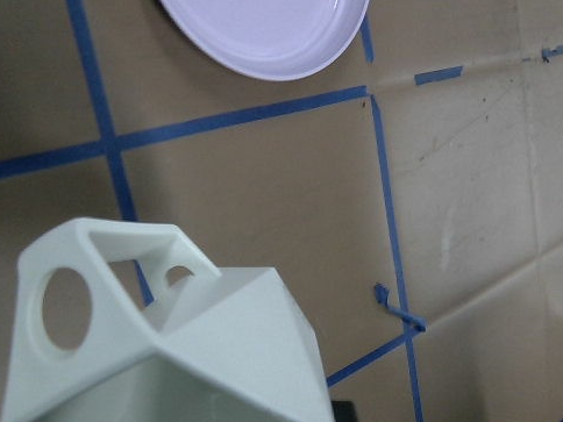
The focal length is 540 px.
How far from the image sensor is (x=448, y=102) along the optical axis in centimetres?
53.8

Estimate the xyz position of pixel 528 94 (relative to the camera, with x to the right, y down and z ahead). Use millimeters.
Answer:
(285, -134, 622)

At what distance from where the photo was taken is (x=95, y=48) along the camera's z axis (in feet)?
1.111

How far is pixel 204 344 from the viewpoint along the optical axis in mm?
125

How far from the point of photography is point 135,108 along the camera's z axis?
0.355 metres

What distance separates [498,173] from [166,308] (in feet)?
1.737

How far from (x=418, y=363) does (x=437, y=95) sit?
0.267 meters

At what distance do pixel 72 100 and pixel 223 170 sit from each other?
0.369ft

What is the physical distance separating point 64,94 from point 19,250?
0.319 ft

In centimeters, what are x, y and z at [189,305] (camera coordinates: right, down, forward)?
(-2.5, 2.6, 14.7)

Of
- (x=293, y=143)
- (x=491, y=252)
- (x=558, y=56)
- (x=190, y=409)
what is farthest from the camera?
(x=558, y=56)

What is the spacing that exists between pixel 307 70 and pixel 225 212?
0.407 ft

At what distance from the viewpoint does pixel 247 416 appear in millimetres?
176

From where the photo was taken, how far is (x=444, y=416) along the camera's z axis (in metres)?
0.568

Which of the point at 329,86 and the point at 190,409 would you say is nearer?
the point at 190,409

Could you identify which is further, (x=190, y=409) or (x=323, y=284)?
(x=323, y=284)

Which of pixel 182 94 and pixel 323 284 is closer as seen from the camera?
pixel 182 94

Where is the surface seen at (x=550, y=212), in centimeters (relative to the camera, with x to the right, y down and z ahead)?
(33.6, 0.2, 66.7)

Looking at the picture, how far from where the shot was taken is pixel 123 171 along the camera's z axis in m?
0.353

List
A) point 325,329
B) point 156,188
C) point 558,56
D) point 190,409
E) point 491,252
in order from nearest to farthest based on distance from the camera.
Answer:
point 190,409, point 156,188, point 325,329, point 491,252, point 558,56

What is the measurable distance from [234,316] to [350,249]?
33.9cm

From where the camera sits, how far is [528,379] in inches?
26.11

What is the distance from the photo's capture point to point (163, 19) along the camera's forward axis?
362mm
